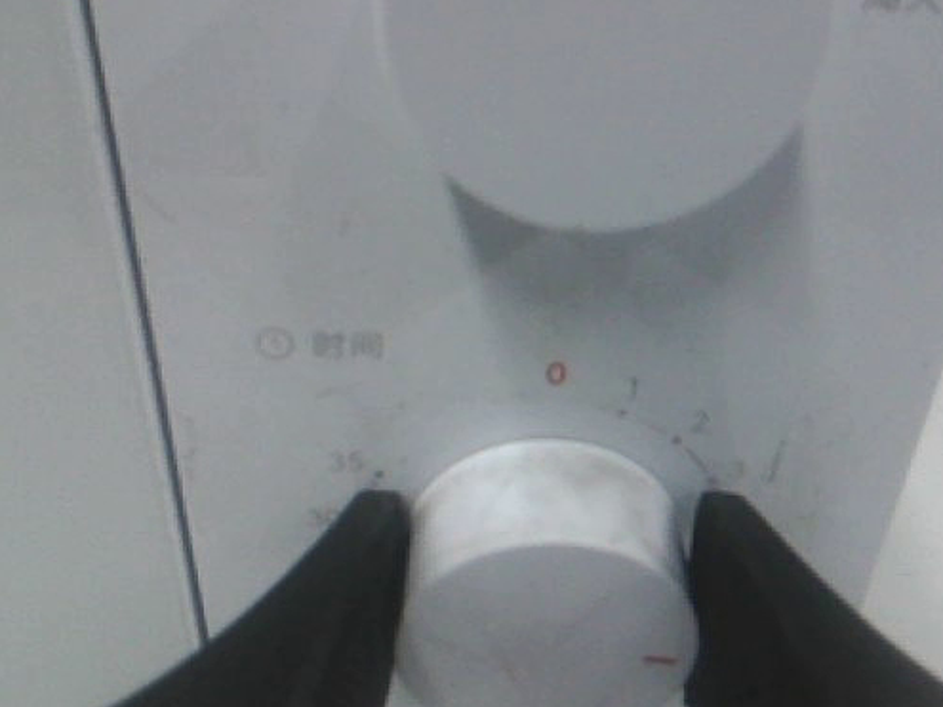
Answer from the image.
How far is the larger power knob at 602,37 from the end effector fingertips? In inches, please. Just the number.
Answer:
2.8
